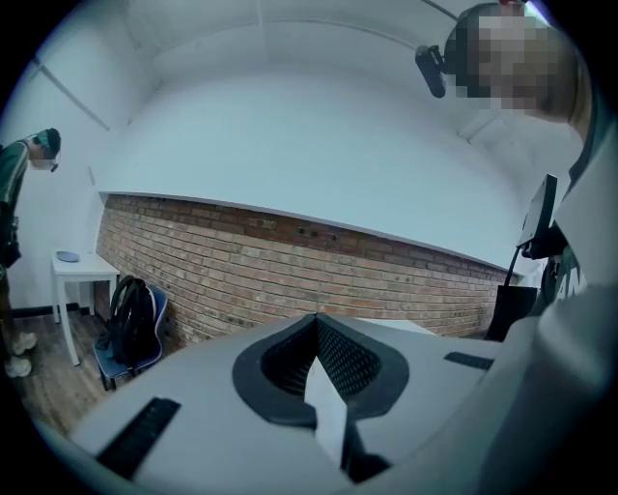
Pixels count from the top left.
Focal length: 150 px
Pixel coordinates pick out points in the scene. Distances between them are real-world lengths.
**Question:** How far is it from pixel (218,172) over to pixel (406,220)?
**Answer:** 110.9 cm

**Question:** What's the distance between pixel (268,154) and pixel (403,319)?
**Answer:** 131.8 cm

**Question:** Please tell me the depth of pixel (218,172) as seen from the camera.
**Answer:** 69.2 cm

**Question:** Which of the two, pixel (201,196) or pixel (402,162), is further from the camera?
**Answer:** Pixel (402,162)

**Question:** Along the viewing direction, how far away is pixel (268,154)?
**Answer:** 72.9 cm

